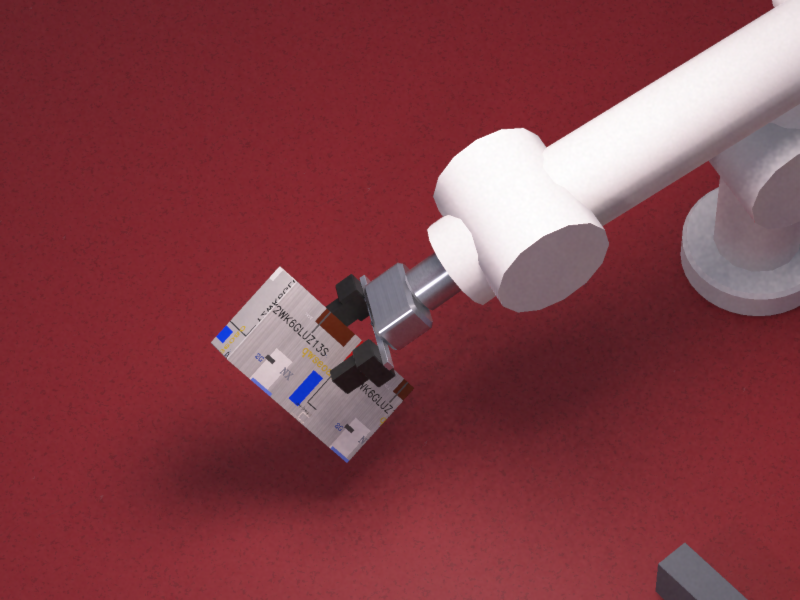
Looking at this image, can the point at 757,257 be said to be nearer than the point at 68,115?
Yes

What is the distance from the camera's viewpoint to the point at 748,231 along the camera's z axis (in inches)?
106.95

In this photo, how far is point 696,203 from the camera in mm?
2816

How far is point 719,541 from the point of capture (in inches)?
103.58

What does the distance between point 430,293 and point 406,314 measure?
0.096 ft

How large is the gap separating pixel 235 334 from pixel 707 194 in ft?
1.789

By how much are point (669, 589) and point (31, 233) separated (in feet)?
2.418

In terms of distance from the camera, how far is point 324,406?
101.72 inches

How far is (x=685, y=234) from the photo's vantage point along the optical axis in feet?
9.159

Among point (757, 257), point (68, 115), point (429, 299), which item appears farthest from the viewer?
point (68, 115)

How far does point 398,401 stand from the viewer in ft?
8.591

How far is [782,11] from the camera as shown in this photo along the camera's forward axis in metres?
2.546

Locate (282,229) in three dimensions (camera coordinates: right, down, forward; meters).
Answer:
(-0.115, -0.069, 2.849)

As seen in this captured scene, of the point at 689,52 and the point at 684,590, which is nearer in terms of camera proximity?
the point at 684,590

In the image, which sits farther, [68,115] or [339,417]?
[68,115]

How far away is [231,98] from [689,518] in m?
0.666

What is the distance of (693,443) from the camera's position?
8.835 ft

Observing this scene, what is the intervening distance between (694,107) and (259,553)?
0.565 meters

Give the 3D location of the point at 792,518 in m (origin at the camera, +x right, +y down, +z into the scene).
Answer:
(0.358, 0.199, 2.643)

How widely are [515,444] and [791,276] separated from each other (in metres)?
0.314

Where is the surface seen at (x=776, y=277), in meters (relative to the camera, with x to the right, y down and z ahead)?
(0.358, -0.021, 2.758)

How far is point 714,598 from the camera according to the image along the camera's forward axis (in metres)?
2.540

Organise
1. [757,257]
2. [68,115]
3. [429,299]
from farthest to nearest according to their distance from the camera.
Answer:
1. [68,115]
2. [757,257]
3. [429,299]
